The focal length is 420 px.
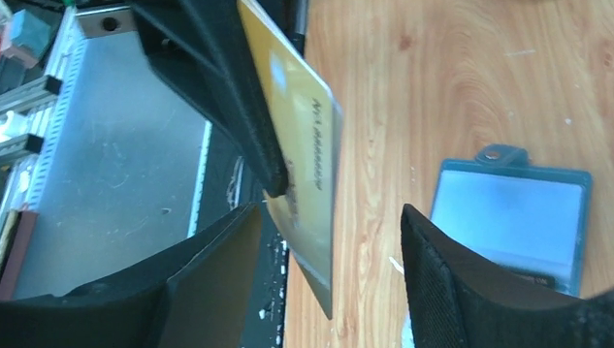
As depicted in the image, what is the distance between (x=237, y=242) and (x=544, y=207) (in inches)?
9.00

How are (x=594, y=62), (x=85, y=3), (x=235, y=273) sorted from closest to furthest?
(x=235, y=273) → (x=85, y=3) → (x=594, y=62)

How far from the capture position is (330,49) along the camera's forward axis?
43.3 cm

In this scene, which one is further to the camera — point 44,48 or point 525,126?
point 44,48

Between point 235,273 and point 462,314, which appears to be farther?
point 235,273

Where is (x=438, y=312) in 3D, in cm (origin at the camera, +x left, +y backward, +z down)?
(-2.7, -8.4, 2.8)

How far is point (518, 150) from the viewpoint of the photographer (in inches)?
10.88

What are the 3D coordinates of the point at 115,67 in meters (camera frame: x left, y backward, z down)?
(0.294, -0.665, -0.166)

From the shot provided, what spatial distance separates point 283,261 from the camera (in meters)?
0.383

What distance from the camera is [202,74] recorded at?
0.150 metres

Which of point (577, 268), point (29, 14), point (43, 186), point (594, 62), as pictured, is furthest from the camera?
point (29, 14)

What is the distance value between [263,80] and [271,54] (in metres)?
0.013

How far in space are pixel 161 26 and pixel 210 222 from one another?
1.076 feet

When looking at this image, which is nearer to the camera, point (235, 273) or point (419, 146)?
point (235, 273)

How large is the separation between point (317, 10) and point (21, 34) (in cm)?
322.9

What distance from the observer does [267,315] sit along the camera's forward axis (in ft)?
1.229

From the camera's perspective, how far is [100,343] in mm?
57

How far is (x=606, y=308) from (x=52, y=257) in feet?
2.189

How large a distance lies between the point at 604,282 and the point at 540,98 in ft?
0.445

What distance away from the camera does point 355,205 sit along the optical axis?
0.359m

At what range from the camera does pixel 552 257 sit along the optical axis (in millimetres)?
254

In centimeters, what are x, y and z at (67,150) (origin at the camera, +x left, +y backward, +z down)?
(36.0, -65.9, -3.6)

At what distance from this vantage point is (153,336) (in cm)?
7.1
